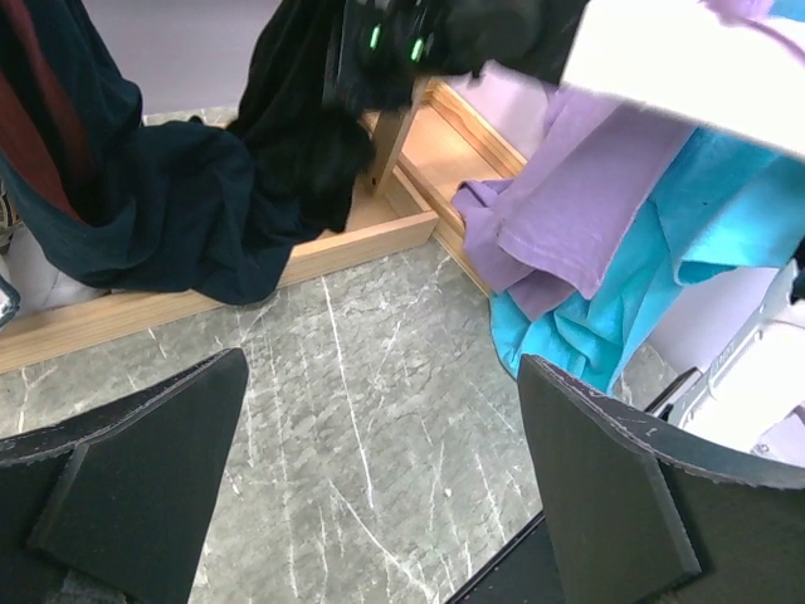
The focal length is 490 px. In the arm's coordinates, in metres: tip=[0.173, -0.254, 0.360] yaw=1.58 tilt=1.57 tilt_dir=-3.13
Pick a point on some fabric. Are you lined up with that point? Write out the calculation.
Fabric: pixel (174, 206)
Spot straight below the gripper: (248, 578)
Gap right in the image ≈ -0.131 m
Gap up in the image ≈ 0.244 m
Image right, in the arm's axes = (cos(yaw), sin(yaw)) = (cos(1.58), sin(1.58)) = (-0.009, 1.000)
Image up, in the arm's axes = (-sin(yaw), cos(yaw)) = (-1.000, -0.009)
Move = gap right × image right + gap up × image up = -0.131 × (-0.009, 1.000) + 0.244 × (-1.000, -0.009) = (-0.243, -0.133) m
Target = tip + move = (0.173, -0.254) + (-0.243, -0.133) = (-0.070, -0.387) m
Distance to move = √((-0.243)² + (-0.133)²) = 0.277 m
Lined up (within 0.02 m)? 0.277 ≥ 0.02, so no
